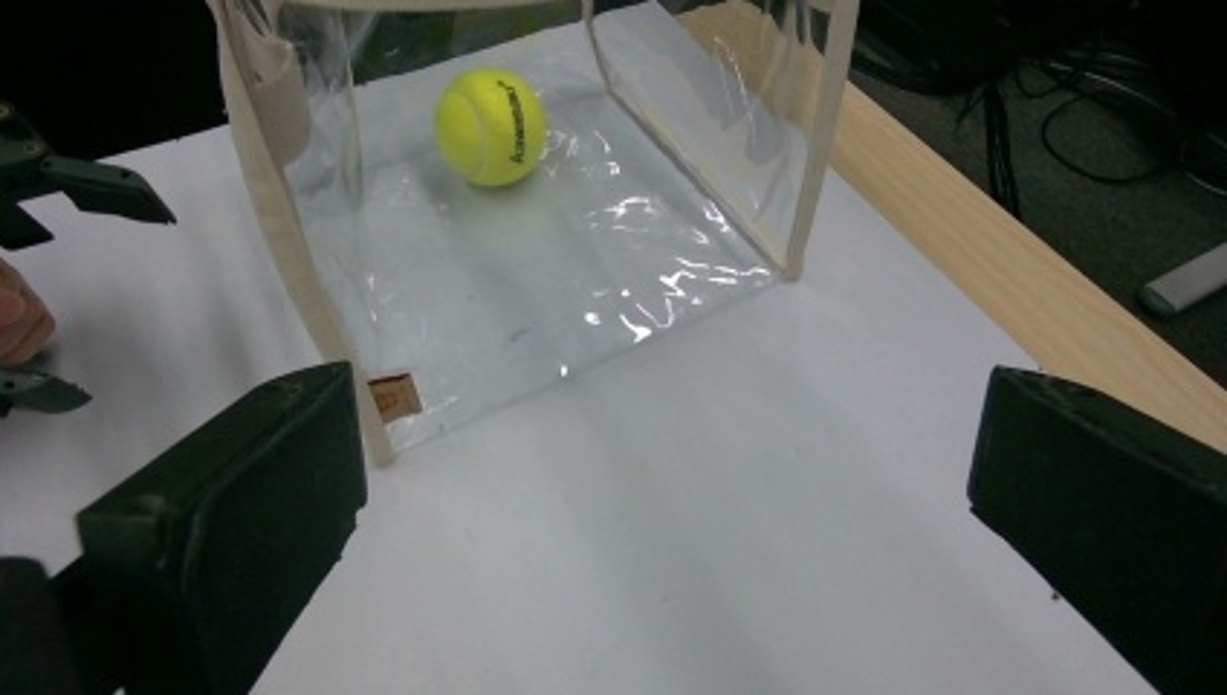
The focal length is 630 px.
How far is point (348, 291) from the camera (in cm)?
35.7
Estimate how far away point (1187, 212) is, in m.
1.287
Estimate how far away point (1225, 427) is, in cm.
33.8
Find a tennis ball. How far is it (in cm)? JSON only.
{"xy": [493, 123], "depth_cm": 35.2}
